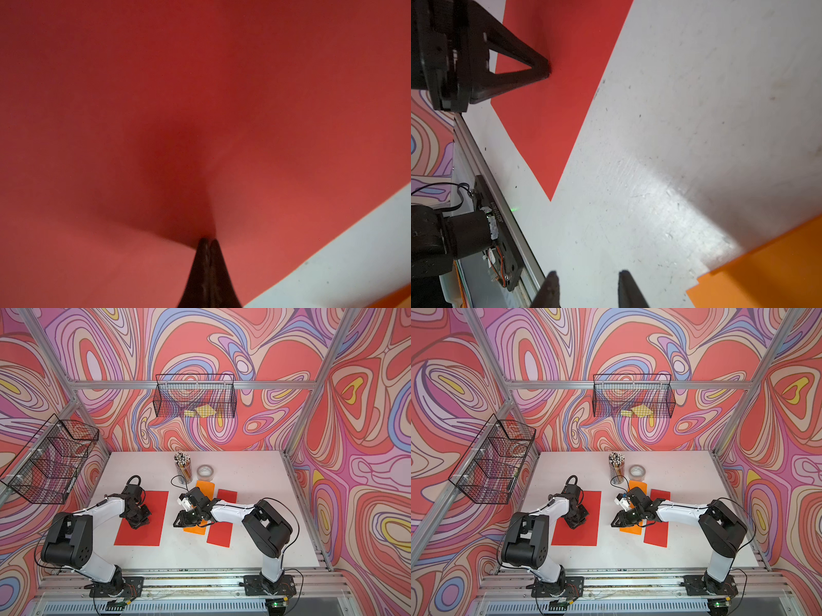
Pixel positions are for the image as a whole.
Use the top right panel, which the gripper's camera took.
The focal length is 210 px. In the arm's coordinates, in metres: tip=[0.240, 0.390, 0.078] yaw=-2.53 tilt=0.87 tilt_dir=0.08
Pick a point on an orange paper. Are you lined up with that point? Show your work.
Orange paper: at (807, 284)
Where the gripper would land if it went straight down: (663, 240)
Offset right in the image ≈ 0.068 m
Offset up in the image ≈ 0.004 m
Image right, in the arm's axes = (cos(yaw), sin(yaw)) = (cos(-2.53), sin(-2.53)) = (-0.819, -0.574)
Image up, in the arm's axes = (-sin(yaw), cos(yaw)) = (0.574, -0.819)
Move = offset right × image right + offset up × image up = 0.068 × (-0.819, -0.574) + 0.004 × (0.574, -0.819) = (-0.053, -0.042) m
Goal = tip + move = (0.240, 0.390) + (-0.053, -0.042) = (0.187, 0.348) m
Distance to move = √((-0.053)² + (-0.042)²) = 0.068 m
Lined up (within 0.02 m)? 0.068 ≥ 0.02, so no
